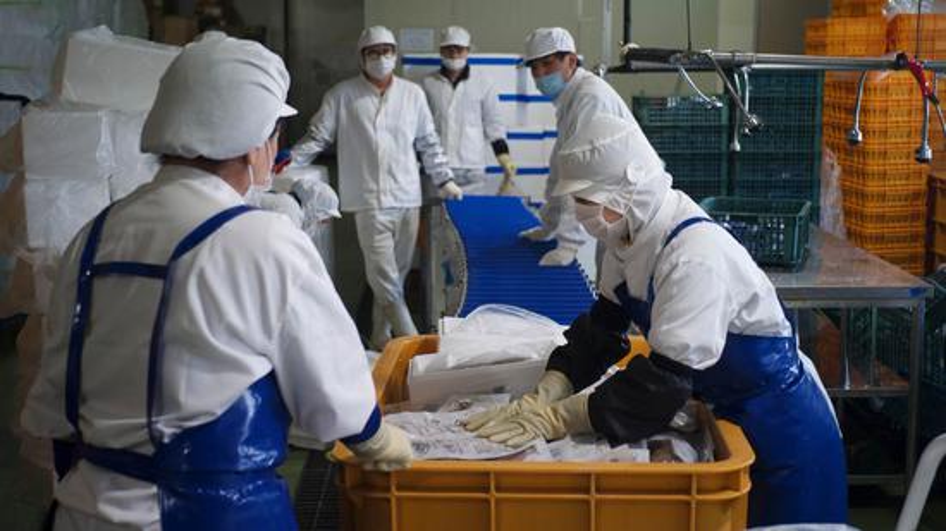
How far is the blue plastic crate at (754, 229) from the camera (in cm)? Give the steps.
Endpoints: (699, 204), (812, 210)
Real span: about 39.7 cm
Apparent span = sqrt((812 - 699)^2 + (210 - 204)^2) = 113 px
Focal length: about 1080 px
Distance = focal length * real span / apparent span = 1080 * 39.7 / 113 = 379.4 cm
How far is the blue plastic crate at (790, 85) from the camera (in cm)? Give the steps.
Endpoints: (750, 87), (822, 88)
Real span: about 32.8 cm
Apparent span = sqrt((822 - 750)^2 + (88 - 87)^2) = 72 px
Distance = focal length * real span / apparent span = 1080 * 32.8 / 72 = 492.0 cm
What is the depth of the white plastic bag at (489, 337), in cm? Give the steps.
Endpoints: (415, 357), (563, 340)
Real span: about 32.1 cm
Apparent span = sqrt((563 - 415)^2 + (357 - 340)^2) = 149 px
Distance = focal length * real span / apparent span = 1080 * 32.1 / 149 = 232.7 cm
